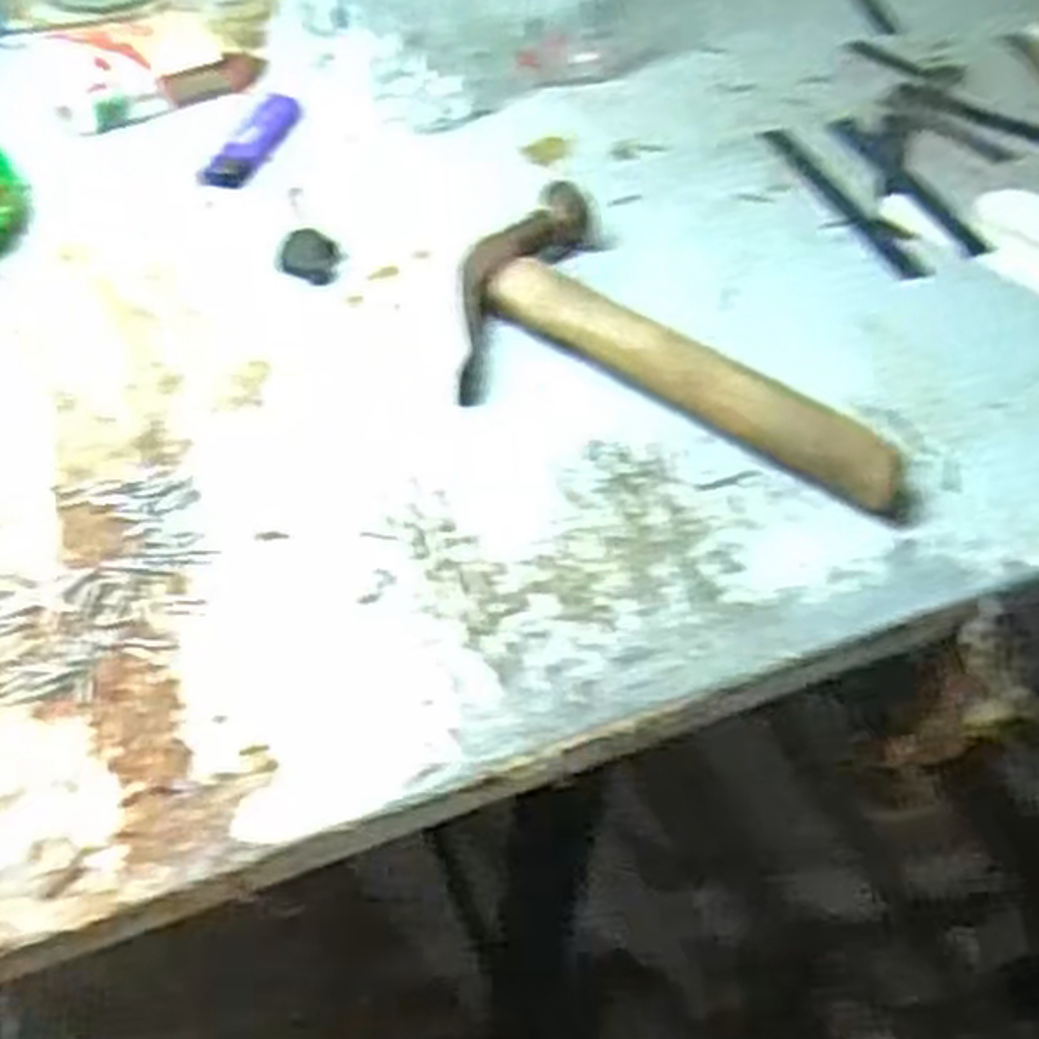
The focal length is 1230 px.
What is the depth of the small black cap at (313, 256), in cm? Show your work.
Opposite edges: (280, 244), (338, 267)
Actual size: about 2.9 cm
Size in the image = sqrt((338 - 280)^2 + (267 - 244)^2) = 62 px
Depth = focal length * actual size / size in the image = 1230 * 2.9 / 62 = 57.5 cm
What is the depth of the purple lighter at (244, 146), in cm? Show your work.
Opposite edges: (291, 96), (216, 187)
Actual size: about 6.0 cm
Size in the image = sqrt((291 - 216)^2 + (187 - 96)^2) = 118 px
Depth = focal length * actual size / size in the image = 1230 * 6.0 / 118 = 62.5 cm
